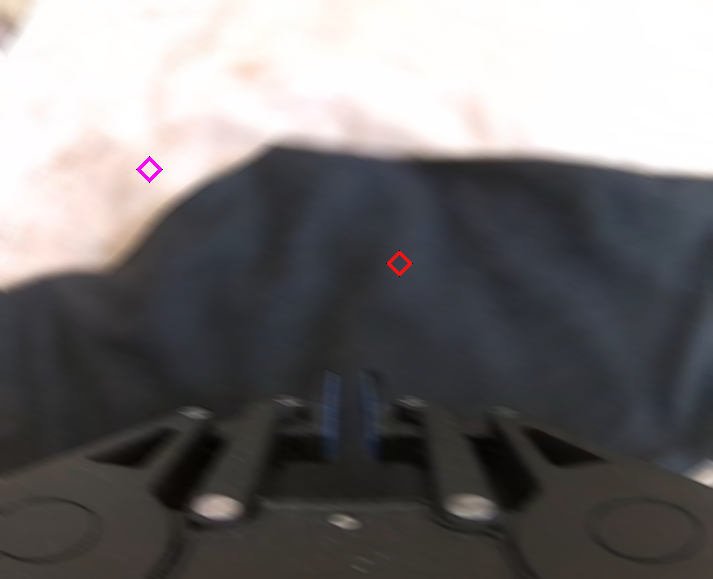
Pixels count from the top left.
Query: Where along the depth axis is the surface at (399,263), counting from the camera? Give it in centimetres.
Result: 22.0 centimetres
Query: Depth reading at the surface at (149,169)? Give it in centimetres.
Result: 24.5 centimetres
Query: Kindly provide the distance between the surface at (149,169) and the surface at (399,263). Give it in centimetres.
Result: 17.0 centimetres
